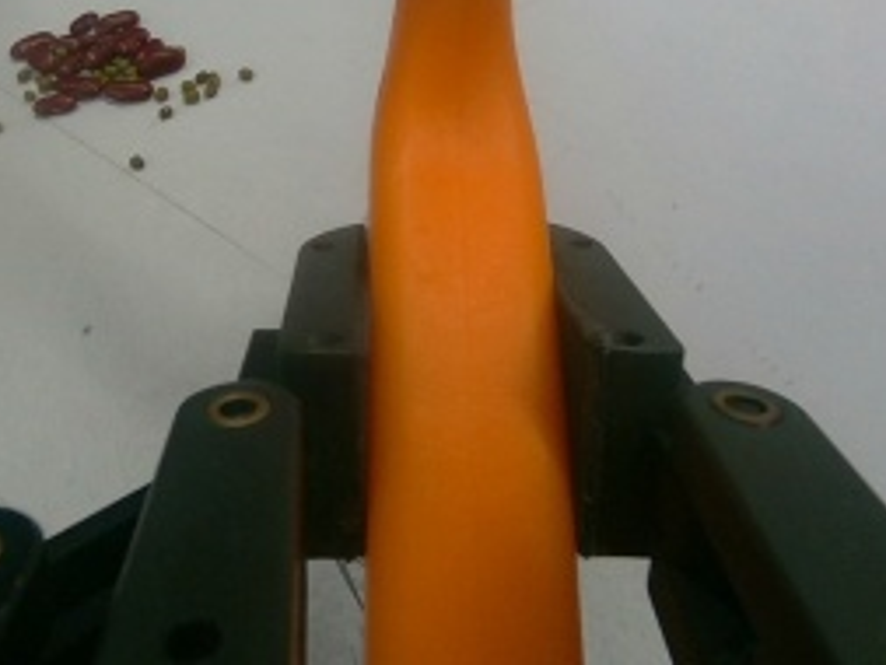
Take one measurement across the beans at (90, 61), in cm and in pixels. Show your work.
Real span ≈ 5.3 cm
Edge pixels: (35, 70), (180, 47)
Apparent span = √((180 - 35)² + (70 - 47)²) = 147 px
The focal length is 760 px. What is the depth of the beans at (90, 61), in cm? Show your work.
Depth = focal length · real span / apparent span = 760 · 5.3 / 147 = 27.4 cm
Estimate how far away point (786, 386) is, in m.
0.202
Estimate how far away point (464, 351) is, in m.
0.085
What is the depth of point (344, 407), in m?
0.078
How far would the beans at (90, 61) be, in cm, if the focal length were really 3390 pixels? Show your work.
Depth = focal length · real span / apparent span = 3390 · 5.3 / 147 = 122.2 cm
